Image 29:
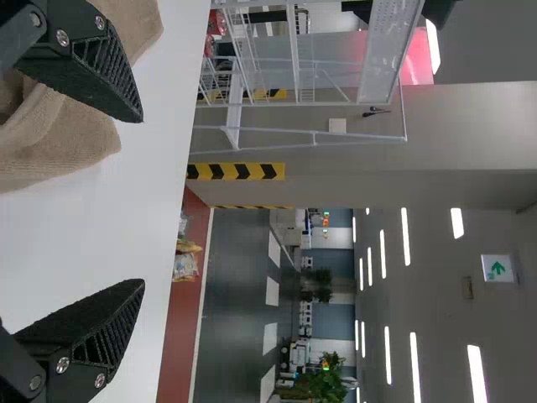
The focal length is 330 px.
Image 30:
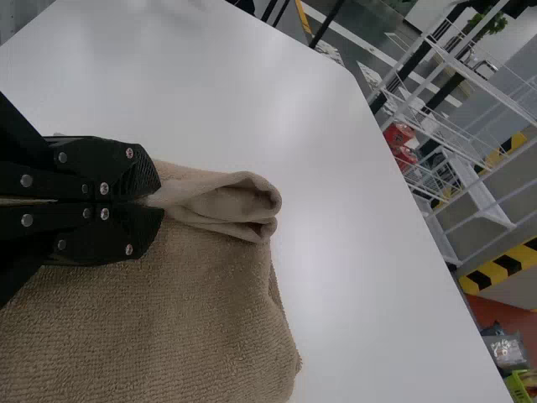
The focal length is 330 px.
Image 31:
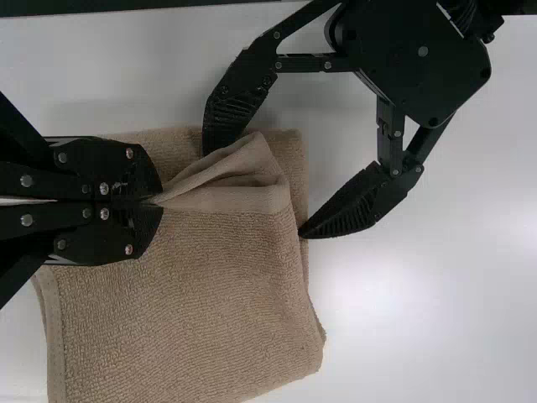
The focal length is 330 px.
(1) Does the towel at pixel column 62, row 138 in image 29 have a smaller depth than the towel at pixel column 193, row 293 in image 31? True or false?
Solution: False
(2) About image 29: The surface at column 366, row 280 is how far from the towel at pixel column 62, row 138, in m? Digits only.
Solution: 10.2
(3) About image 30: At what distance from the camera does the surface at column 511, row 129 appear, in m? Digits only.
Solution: 2.1
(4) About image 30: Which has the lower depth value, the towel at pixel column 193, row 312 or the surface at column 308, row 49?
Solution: towel at pixel column 193, row 312
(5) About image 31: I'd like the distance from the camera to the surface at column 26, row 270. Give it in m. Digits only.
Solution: 0.1
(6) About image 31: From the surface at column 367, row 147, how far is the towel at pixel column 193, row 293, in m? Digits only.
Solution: 0.2
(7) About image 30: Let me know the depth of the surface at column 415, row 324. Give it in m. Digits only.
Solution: 0.4
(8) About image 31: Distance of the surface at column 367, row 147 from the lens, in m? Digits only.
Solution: 0.3
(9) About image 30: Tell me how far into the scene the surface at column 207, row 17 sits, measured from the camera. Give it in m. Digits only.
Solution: 0.6
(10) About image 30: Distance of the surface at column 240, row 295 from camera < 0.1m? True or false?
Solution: False
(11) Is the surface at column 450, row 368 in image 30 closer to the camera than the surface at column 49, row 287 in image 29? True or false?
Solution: False
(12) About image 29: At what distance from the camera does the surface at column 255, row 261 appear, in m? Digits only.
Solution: 5.4
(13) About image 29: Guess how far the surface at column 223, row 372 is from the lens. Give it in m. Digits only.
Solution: 3.7
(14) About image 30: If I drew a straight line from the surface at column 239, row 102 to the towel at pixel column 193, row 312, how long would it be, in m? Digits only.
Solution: 0.4
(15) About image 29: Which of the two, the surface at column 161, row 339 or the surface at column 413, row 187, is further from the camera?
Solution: surface at column 413, row 187
